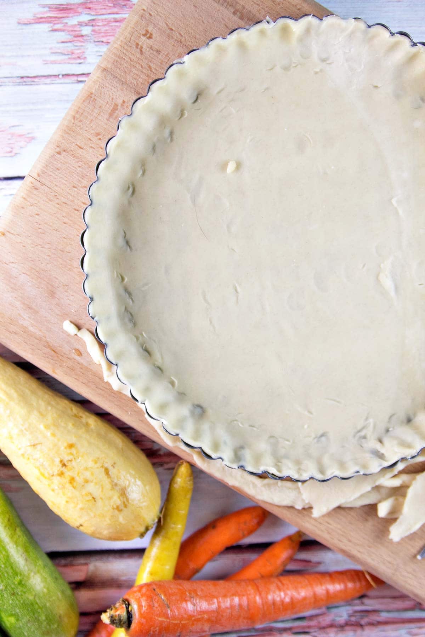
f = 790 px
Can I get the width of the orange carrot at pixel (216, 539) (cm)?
Roughly 1.8 centimetres.
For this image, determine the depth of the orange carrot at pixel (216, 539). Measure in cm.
The depth is 46.7 centimetres.
